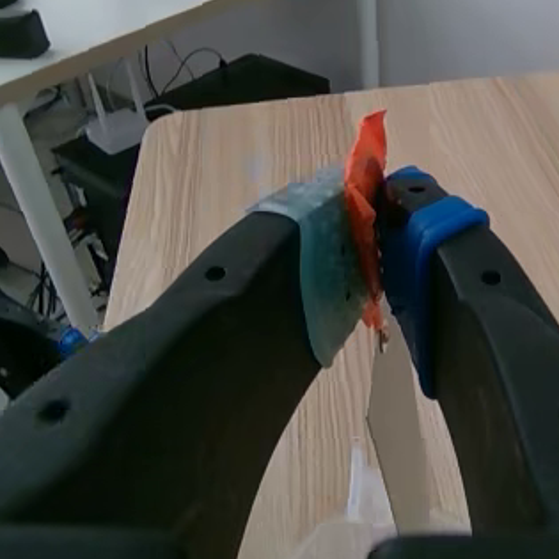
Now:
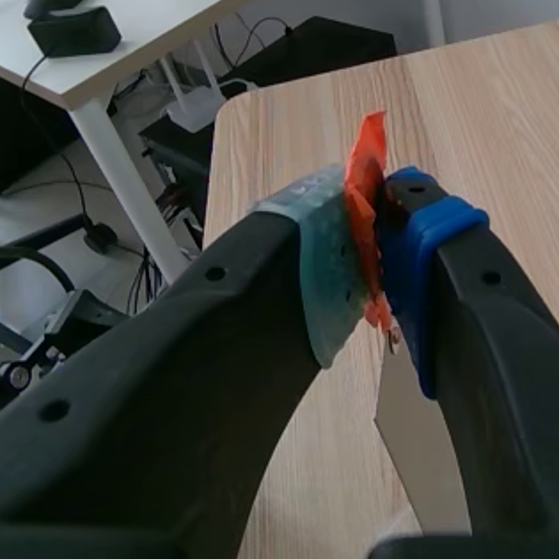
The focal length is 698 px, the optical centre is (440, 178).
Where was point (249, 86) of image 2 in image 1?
[176, 112]
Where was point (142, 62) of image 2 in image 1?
[68, 74]
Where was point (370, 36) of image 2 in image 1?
[305, 78]
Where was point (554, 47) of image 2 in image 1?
[491, 100]
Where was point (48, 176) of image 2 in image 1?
out of view
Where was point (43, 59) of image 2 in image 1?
out of view
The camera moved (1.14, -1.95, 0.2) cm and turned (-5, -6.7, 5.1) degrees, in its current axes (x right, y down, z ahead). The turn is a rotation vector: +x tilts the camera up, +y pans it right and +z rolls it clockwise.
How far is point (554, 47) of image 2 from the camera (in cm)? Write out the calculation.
Match in image 1: (491, 100)
Lens distortion: small
Corrected for the turn = (491, 100) rotated by (5, 6.7, -5.1) degrees = (565, 28)
Disparity in y = 28 - 47 = -19 px
Pixels from centre = 28 - 178 = -150 px
Depth = (focal length * move down - pixels from centre * move ahead) / disparity = (698 * (-1.95) - (-150) * 0.2) / (-19) = (-1361.1 - (-30)) / (-19) = -1331.1 / (-19) = 70.1 cm
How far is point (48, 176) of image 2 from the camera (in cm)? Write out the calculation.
Match in image 1: out of view, so can't triangulate
Estimated depth: about 192.8 cm
